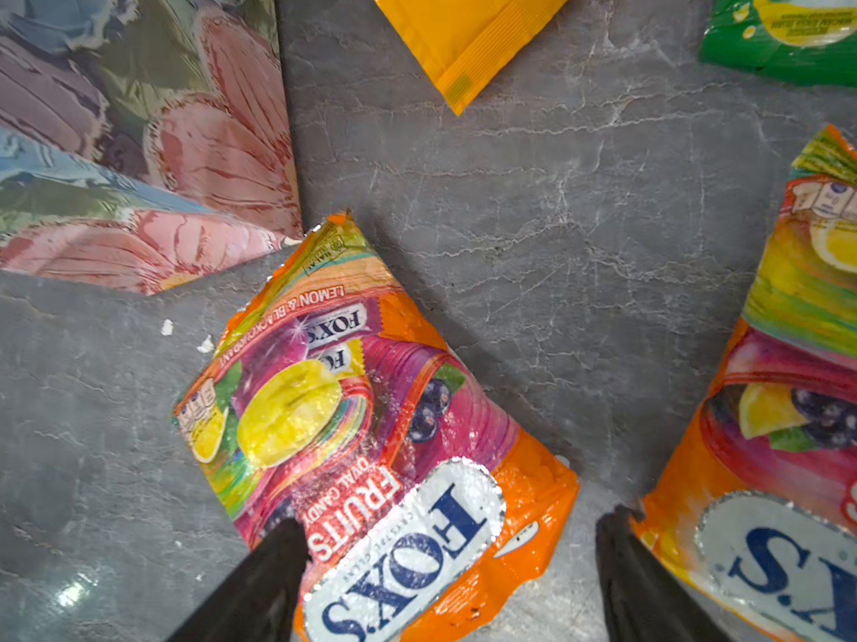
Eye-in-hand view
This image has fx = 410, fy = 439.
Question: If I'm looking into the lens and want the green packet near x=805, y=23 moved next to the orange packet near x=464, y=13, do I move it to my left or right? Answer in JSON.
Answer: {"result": "right"}

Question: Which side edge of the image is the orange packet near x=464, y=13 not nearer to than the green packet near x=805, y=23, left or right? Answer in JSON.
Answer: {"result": "right"}

